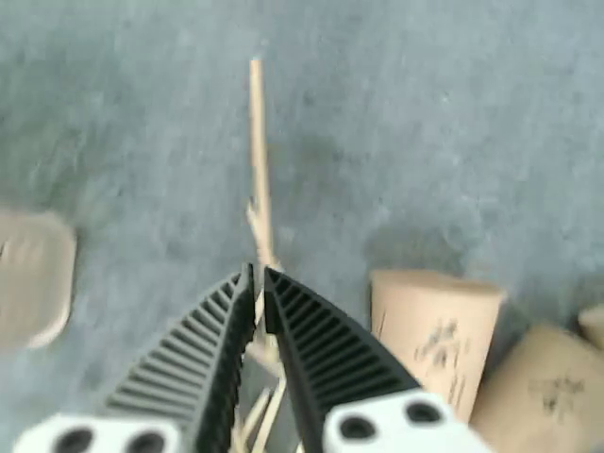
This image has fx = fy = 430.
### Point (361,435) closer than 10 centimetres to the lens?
Yes.

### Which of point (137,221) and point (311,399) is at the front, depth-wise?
Point (311,399).

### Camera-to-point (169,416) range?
7.8 centimetres.

